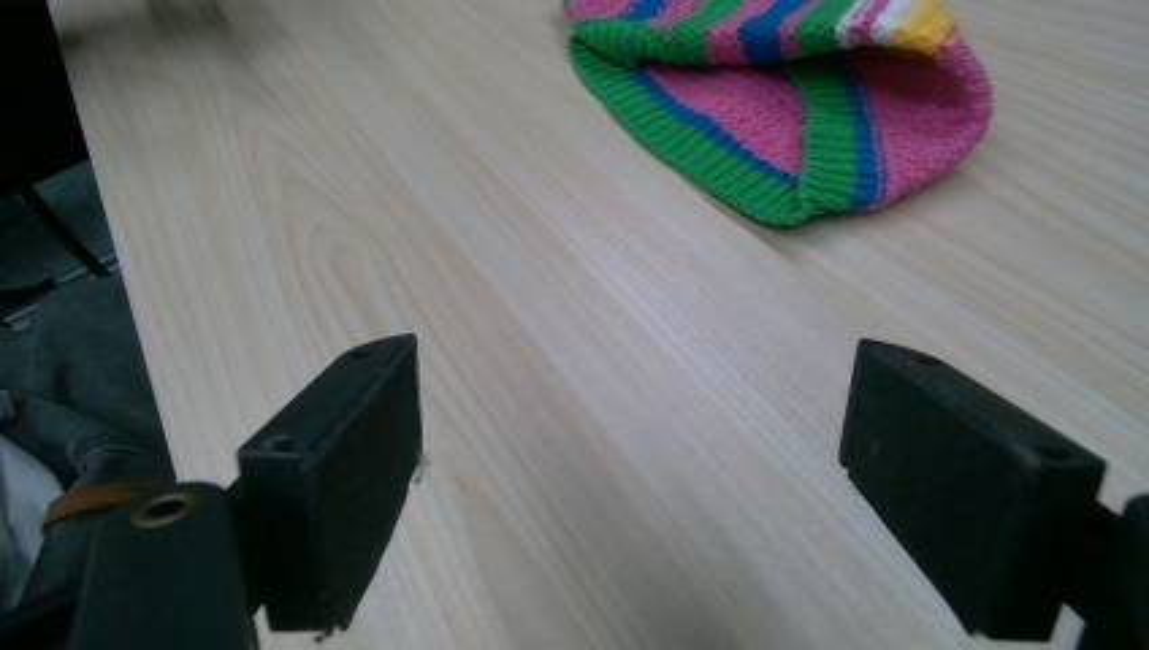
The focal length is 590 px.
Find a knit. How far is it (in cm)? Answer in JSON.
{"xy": [808, 101], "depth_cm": 20.7}
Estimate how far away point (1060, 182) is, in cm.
18.0
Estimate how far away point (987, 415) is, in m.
0.070
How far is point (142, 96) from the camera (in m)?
0.291
